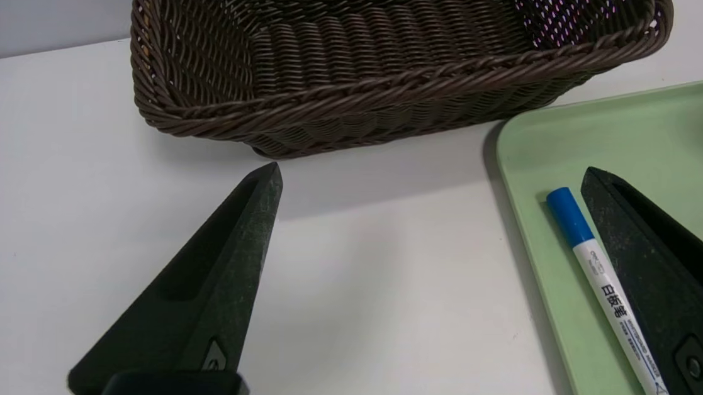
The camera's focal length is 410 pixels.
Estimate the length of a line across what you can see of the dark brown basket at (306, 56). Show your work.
Actual size ≈ 27.2 cm
Opposite edges: (131, 59), (635, 59)
Size in the image = 635 - 131 = 504 px
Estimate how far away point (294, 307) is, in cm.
25.7
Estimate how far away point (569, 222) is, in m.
0.256
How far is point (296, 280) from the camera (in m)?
0.265
